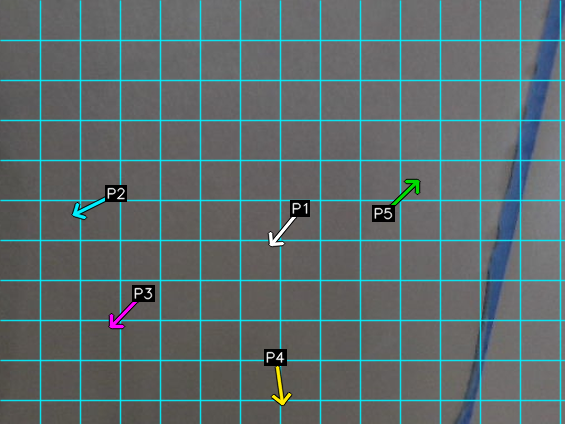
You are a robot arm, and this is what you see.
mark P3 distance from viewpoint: 14 cm
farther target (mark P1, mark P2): Mark P1
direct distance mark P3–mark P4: 6 cm
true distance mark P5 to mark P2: 12 cm
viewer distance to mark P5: 19 cm
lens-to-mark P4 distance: 17 cm
